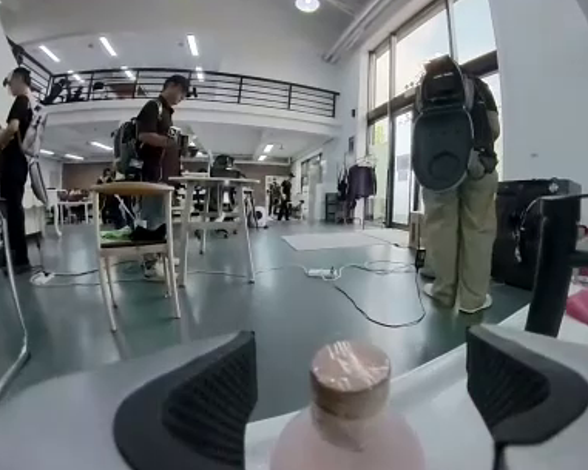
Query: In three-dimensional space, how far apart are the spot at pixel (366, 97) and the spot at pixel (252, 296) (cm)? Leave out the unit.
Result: 560.0
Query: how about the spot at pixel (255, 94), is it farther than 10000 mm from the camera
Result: nope
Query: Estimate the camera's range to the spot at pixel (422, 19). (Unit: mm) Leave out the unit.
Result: 3065
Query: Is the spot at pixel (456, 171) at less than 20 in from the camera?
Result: nope
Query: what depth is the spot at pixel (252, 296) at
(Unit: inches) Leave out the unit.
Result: 63.2
